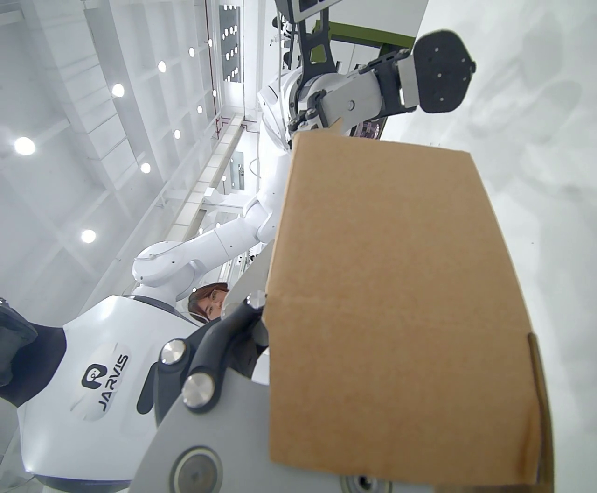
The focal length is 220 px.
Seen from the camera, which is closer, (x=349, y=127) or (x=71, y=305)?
(x=349, y=127)

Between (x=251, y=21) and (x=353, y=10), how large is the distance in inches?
233.37

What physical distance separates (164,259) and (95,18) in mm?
5485

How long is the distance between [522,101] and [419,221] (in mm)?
242

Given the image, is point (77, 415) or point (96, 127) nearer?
point (77, 415)

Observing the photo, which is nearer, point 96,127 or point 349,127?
point 349,127

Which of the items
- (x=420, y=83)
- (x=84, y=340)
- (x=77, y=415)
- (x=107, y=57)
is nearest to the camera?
(x=420, y=83)

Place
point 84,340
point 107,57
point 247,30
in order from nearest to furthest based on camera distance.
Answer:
point 84,340
point 107,57
point 247,30

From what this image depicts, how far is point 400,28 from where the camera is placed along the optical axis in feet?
2.74

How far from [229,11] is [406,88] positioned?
287.94 inches

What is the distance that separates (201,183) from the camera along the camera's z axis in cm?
598.9

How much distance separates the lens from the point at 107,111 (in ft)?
12.74

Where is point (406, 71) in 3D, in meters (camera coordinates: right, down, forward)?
(0.089, -0.130, 0.171)

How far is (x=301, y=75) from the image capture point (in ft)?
0.82

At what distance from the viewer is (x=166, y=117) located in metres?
4.90

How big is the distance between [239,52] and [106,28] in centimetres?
304.9

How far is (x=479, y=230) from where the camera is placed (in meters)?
0.07

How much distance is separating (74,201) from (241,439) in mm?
5426

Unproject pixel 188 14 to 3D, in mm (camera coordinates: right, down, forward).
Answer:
(-2413, -4922, 4635)

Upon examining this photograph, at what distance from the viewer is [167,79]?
4663 mm

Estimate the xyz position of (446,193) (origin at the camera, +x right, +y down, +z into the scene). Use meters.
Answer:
(0.057, -0.015, 0.082)

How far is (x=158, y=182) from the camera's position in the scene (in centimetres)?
507.5

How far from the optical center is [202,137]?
6.17m
